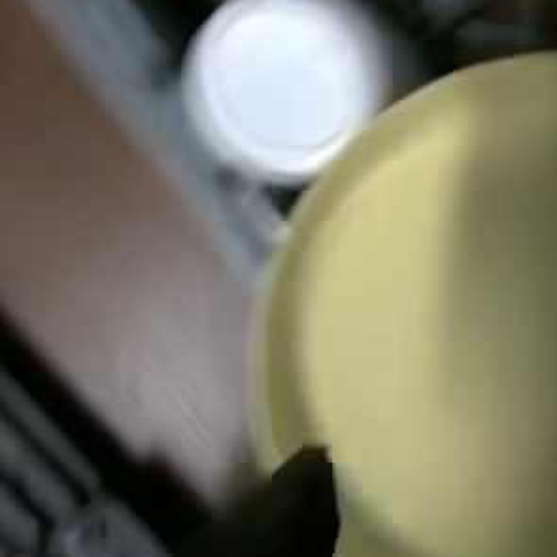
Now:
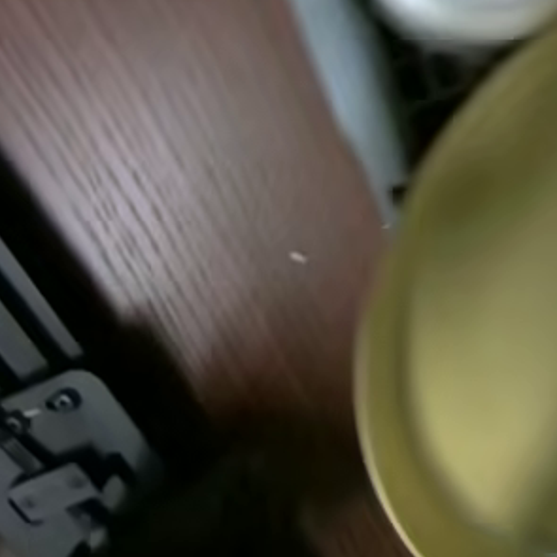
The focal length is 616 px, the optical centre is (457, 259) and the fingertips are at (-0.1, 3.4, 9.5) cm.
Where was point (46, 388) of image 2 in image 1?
[80, 522]
